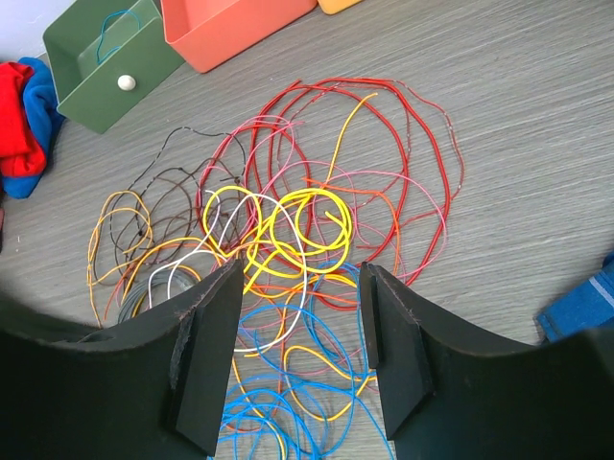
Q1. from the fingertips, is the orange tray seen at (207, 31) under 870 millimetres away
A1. yes

